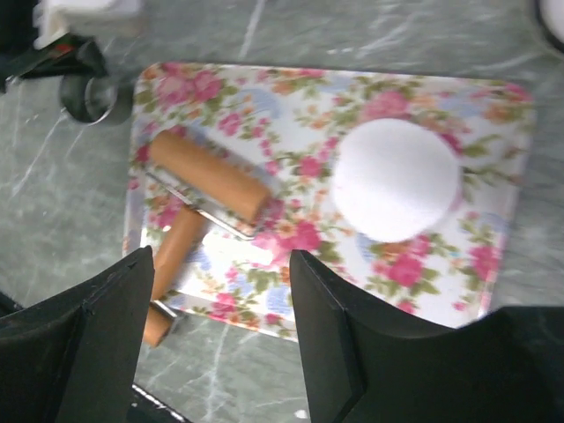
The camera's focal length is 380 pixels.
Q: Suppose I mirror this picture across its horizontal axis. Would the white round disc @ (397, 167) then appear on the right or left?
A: Right.
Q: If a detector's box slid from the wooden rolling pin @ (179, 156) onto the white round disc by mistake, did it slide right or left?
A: Right.
